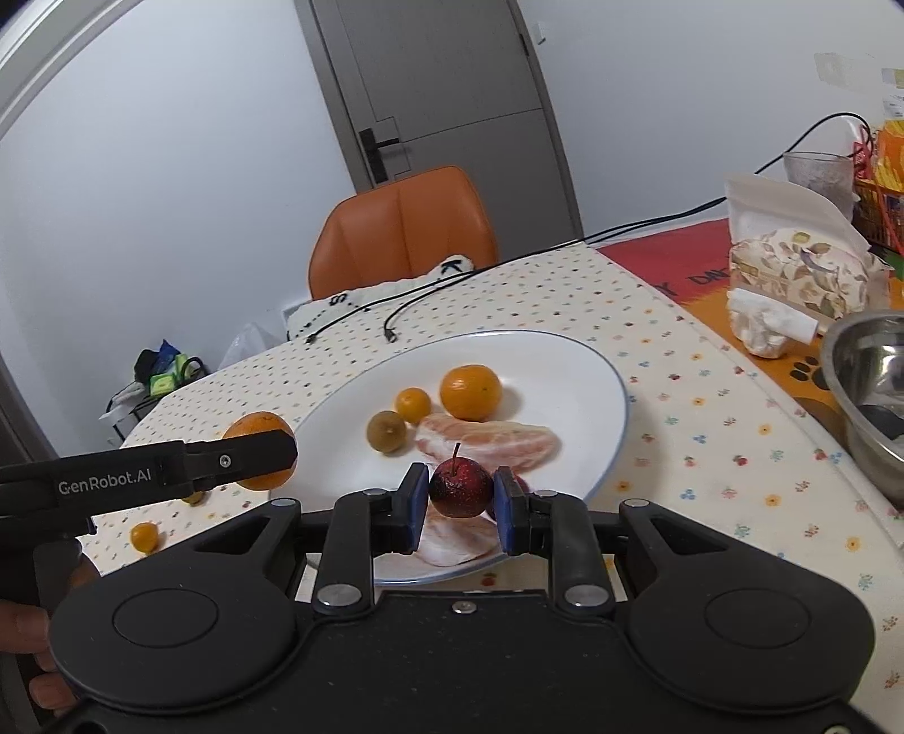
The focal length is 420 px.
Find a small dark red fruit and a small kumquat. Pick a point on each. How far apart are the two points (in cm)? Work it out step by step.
Small dark red fruit: at (459, 486), depth: about 12.7 cm
Small kumquat: at (413, 404), depth: about 28.0 cm
Difference in the image plane: about 3.6 cm
Depth difference = 28.0 - 12.7 = 15.3 cm
Distance = sqrt(difference in the image plane^2 + depth difference^2) = sqrt(3.6^2 + 15.3^2) = 15.7 cm
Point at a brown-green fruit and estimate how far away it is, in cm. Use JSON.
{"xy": [386, 431], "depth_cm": 26.3}
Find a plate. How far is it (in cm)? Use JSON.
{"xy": [588, 367], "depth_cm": 24.2}
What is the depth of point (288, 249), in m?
1.651
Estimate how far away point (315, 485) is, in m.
0.241
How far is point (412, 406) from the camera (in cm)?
28.0
